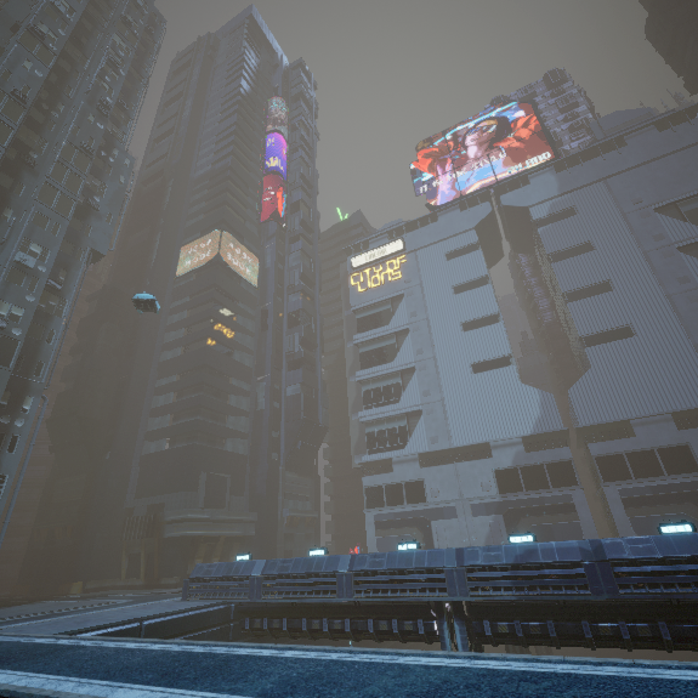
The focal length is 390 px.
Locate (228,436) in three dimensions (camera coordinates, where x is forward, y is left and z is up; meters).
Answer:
(47.76, 14.64, -10.55)

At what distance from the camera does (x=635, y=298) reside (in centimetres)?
4289

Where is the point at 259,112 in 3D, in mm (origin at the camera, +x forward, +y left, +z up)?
(77745, 18393, 48612)

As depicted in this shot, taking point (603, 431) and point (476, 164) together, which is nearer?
point (603, 431)

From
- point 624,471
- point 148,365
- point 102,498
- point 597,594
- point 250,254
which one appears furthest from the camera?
point 250,254

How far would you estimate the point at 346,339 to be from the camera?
63.6 meters

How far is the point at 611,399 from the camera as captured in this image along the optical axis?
40.5 m

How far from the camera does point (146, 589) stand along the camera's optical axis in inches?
1494

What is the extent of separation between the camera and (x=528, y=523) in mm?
40037

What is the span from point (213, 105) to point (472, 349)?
7095 cm

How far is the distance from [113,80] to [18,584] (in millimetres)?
57337

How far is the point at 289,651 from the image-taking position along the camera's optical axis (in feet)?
35.3

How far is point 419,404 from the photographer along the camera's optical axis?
5029 cm

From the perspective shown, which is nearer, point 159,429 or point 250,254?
point 159,429

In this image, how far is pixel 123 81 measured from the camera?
4531 centimetres

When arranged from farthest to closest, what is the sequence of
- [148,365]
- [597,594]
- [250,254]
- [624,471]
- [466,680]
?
[250,254]
[148,365]
[624,471]
[597,594]
[466,680]

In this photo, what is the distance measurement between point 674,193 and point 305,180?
188 ft

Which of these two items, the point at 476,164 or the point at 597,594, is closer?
the point at 597,594

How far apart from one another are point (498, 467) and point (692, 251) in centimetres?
3190

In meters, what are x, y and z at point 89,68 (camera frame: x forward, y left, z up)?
(43.20, 29.71, 32.15)

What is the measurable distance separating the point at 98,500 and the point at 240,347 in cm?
2335

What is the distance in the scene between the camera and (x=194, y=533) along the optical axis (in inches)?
1516

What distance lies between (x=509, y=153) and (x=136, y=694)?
68.5 metres
